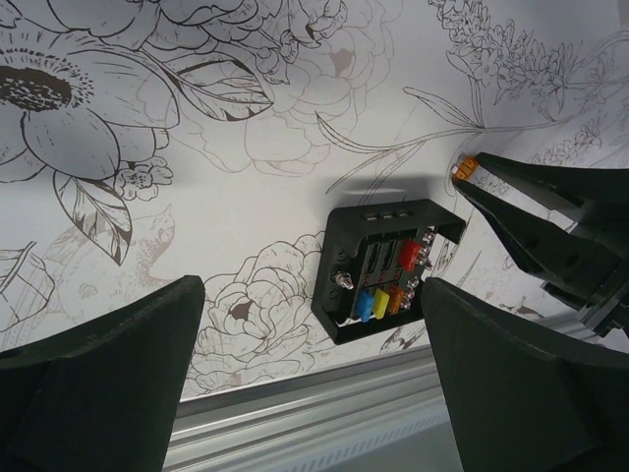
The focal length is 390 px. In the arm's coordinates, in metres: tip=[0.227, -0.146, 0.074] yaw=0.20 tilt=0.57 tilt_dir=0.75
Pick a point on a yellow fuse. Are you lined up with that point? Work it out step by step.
Yellow fuse: at (380, 297)
Spot straight below the gripper: (237, 205)
Gap right in the image ≈ 0.079 m
Gap up in the image ≈ -0.075 m
Image right, in the arm's axes = (cos(yaw), sin(yaw)) = (cos(0.20), sin(0.20)) = (0.980, 0.199)
Image up, in the arm's axes = (-sin(yaw), cos(yaw)) = (-0.199, 0.980)
Move = gap right · image right + gap up · image up = 0.079 · (0.980, 0.199) + (-0.075) · (-0.199, 0.980) = (0.092, -0.058) m
New position = tip + move = (0.227, -0.146) + (0.092, -0.058) = (0.319, -0.204) m
Length of the move = √(0.092² + (-0.058)²) = 0.109 m
Lined up (within 0.02 m)? 0.109 ≥ 0.02, so no
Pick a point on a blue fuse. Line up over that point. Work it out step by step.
Blue fuse: at (364, 309)
Spot straight below the gripper: (237, 205)
Gap right in the image ≈ 0.066 m
Gap up in the image ≈ -0.079 m
Image right, in the arm's axes = (cos(yaw), sin(yaw)) = (cos(0.20), sin(0.20)) = (0.980, 0.199)
Image up, in the arm's axes = (-sin(yaw), cos(yaw)) = (-0.199, 0.980)
Move = gap right · image right + gap up · image up = 0.066 · (0.980, 0.199) + (-0.079) · (-0.199, 0.980) = (0.080, -0.064) m
New position = tip + move = (0.227, -0.146) + (0.080, -0.064) = (0.307, -0.210) m
Length of the move = √(0.080² + (-0.064)²) = 0.102 m
Lined up already (within 0.02 m)? 0.102 ≥ 0.02, so no
